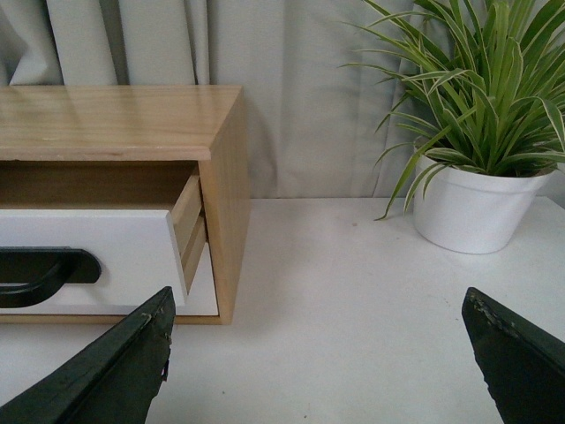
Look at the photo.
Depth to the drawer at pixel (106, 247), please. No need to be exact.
23 cm
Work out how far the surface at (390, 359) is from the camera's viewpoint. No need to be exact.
36 cm
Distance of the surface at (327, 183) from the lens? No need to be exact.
64 cm
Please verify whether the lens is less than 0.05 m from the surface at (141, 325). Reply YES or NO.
NO
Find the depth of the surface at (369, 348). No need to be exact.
37 cm
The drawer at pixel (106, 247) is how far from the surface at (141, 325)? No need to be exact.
17 cm
